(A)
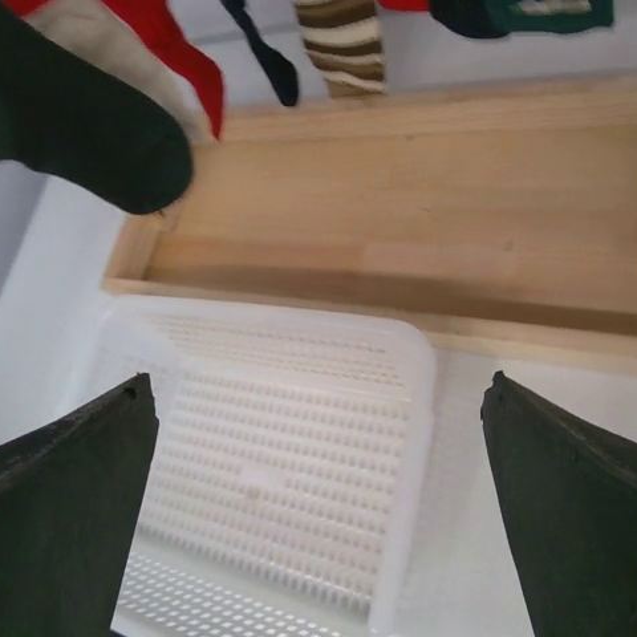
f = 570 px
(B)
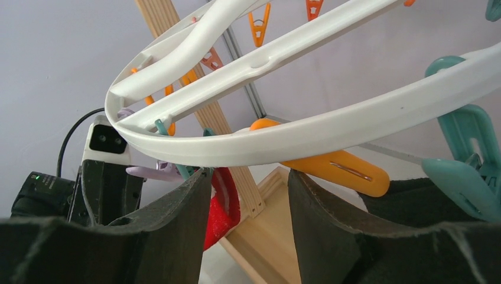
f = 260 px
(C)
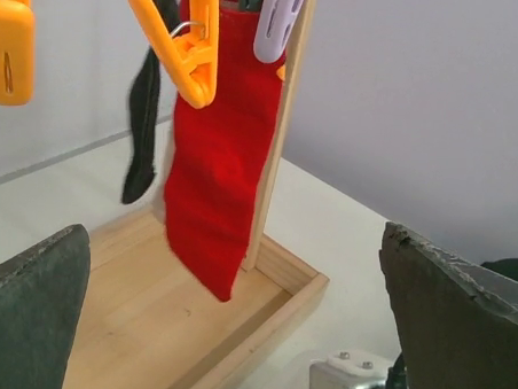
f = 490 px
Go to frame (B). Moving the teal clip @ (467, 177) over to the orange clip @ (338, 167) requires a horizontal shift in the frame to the left.
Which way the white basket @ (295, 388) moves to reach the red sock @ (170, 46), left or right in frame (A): left.
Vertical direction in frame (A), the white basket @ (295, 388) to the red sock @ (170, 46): up.
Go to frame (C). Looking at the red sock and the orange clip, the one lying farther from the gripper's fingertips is the red sock.
